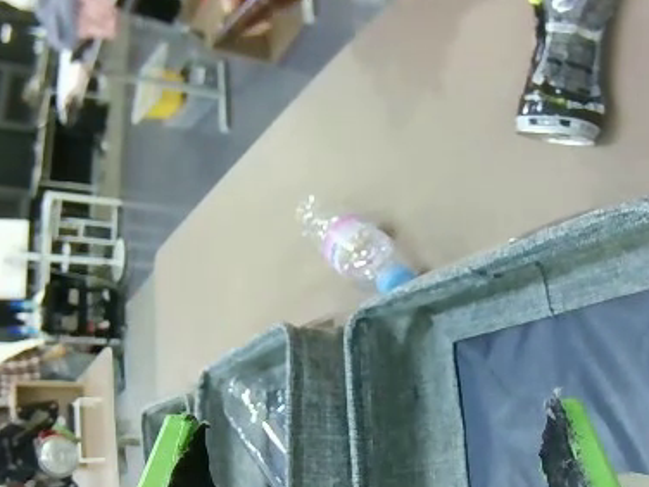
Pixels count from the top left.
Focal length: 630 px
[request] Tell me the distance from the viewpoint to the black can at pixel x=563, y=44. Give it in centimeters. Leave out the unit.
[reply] 37.3
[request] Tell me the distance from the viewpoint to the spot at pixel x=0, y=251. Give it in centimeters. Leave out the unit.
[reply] 488.8
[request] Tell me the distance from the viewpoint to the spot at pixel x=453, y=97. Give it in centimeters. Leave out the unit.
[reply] 53.0
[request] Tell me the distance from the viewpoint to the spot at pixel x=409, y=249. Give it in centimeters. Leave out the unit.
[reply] 56.5
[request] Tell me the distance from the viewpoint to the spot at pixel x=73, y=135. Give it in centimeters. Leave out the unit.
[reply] 572.0
